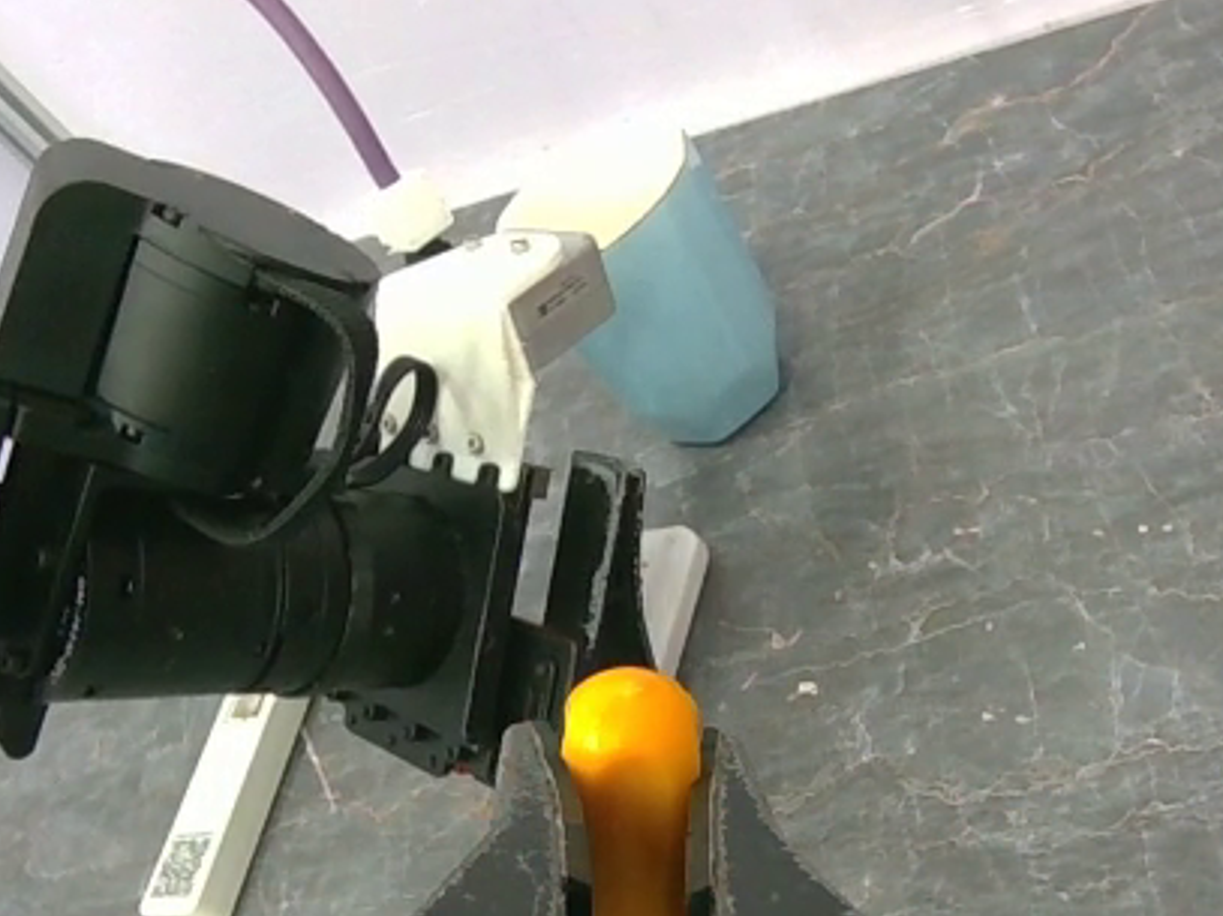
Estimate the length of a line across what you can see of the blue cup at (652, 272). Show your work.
Real size ≈ 12.3 cm
Endpoints: (572, 152), (750, 416)
Size in pixels = √((750 - 572)² + (416 - 152)²) = 318 px
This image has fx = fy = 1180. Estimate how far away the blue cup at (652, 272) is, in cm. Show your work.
Depth = focal length × real size / size in pixels = 1180 × 12.3 / 318 = 45.6 cm
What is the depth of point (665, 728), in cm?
12.6
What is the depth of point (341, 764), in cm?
49.7
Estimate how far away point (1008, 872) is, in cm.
32.4
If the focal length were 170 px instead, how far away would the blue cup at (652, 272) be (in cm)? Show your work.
Depth = focal length × real size / size in pixels = 170 × 12.3 / 318 = 6.6 cm
